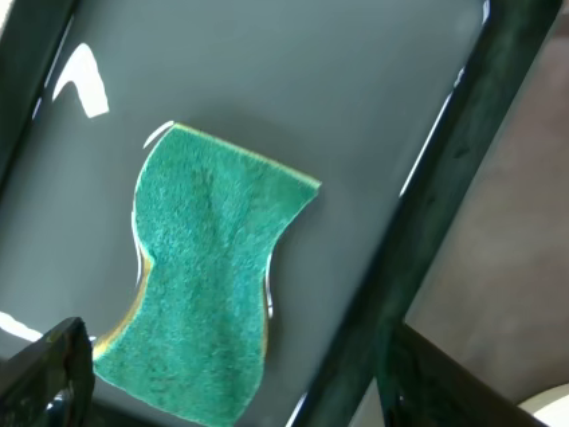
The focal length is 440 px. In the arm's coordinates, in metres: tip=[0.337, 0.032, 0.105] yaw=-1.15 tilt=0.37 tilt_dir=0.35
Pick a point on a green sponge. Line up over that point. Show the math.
Green sponge: pixel (220, 198)
Where the gripper would land: (226, 251)
Offset right in the image ≈ -0.002 m
Offset up in the image ≈ 0.022 m
Image right, in the arm's axes = (cos(yaw), sin(yaw)) = (cos(-1.15), sin(-1.15)) = (0.408, -0.913)
Image up, in the arm's axes = (-sin(yaw), cos(yaw)) = (0.913, 0.408)
Move = offset right · image right + offset up · image up = -0.002 · (0.408, -0.913) + 0.022 · (0.913, 0.408) = (0.019, 0.011) m
New position = tip + move = (0.337, 0.032) + (0.019, 0.011) = (0.356, 0.043) m
Length of the move = √(0.019² + 0.011²) = 0.022 m
Lined up before moving (within 0.02 m)? 0.022 ≥ 0.02, so no
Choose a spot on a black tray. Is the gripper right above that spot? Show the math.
Black tray: pixel (389, 359)
Where the gripper would land: (226, 251)
Offset right in the image ≈ 0.032 m
Offset up in the image ≈ 0.000 m
Image right, in the arm's axes = (cos(yaw), sin(yaw)) = (cos(-1.15), sin(-1.15)) = (0.408, -0.913)
Image up, in the arm's axes = (-sin(yaw), cos(yaw)) = (0.913, 0.408)
Move = offset right · image right + offset up · image up = 0.032 · (0.408, -0.913) + 0.000 · (0.913, 0.408) = (0.013, -0.029) m
New position = tip + move = (0.337, 0.032) + (0.013, -0.029) = (0.350, 0.003) m
Length of the move = √(0.013² + (-0.029)²) = 0.032 m
Lined up (within 0.02 m)? 0.032 ≥ 0.02, so no
